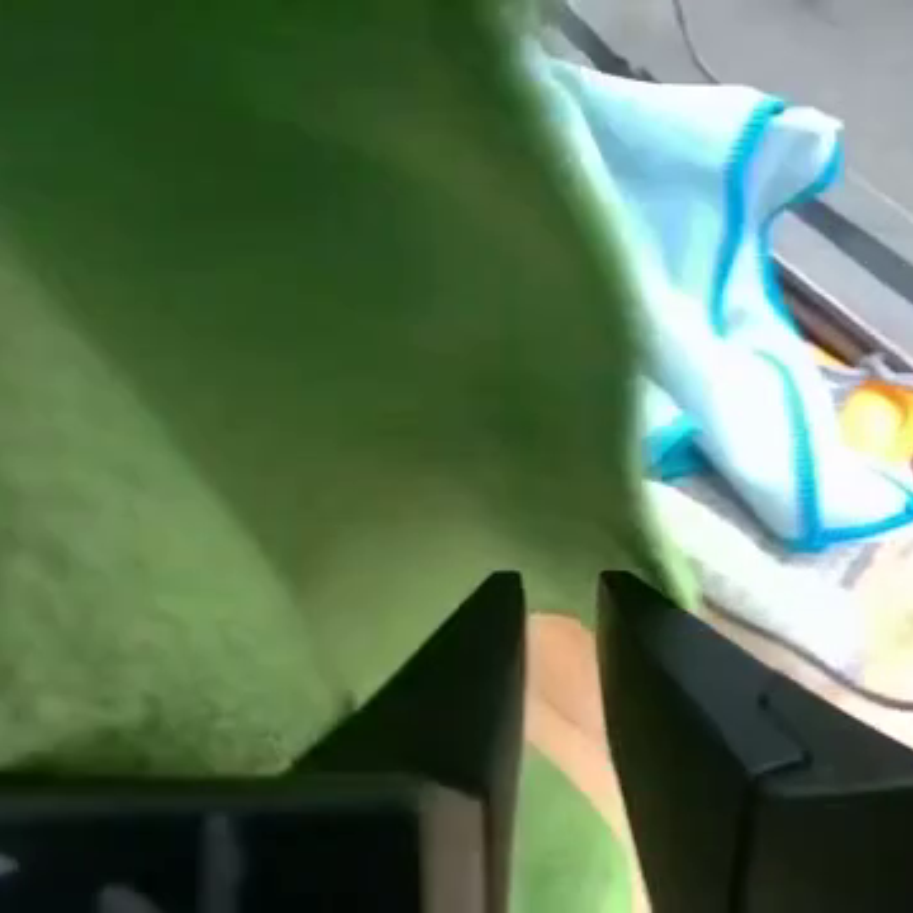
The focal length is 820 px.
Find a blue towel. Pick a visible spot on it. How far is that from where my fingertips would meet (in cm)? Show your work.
Where the fingertips would meet: at (572, 602), depth ≈ 10.9 cm
Blue towel: at (698, 155), depth ≈ 28.0 cm
Ahead = object depth - fingertip depth = 28.0 - 10.9 = 17.1 cm
Right of the fingertips ≈ 6.0 cm
Down from the fingertips ≈ -12.3 cm
Distance = sqrt(ahead^2 + right^2 + down^2) = sqrt(17.1^2 + 6.0^2 + (-12.3)^2) = 21.9 cm
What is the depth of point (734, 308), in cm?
31.8
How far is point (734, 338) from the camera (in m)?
0.314
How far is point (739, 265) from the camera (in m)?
0.313
